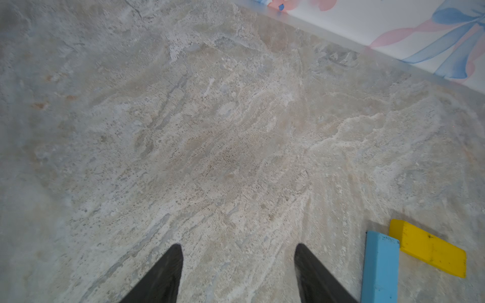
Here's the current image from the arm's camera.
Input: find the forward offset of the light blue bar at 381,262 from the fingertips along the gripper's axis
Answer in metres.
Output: Counting only the direction the gripper points, the light blue bar at 381,262 is ahead of the jaw tips by 0.050 metres.
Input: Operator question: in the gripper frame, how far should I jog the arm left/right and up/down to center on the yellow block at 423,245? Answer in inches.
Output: The in-plane displacement from the gripper axis to the yellow block at 423,245 amounts to 8.3 inches to the right and 3.4 inches down.
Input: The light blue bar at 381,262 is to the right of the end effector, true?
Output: yes
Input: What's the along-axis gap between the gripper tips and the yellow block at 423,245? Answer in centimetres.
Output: Counting only the direction the gripper points, the yellow block at 423,245 is ahead of the jaw tips by 6.7 centimetres.
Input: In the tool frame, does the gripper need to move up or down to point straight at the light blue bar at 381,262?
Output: To aim directly at the light blue bar at 381,262, the end effector must shift, in its own frame, down.
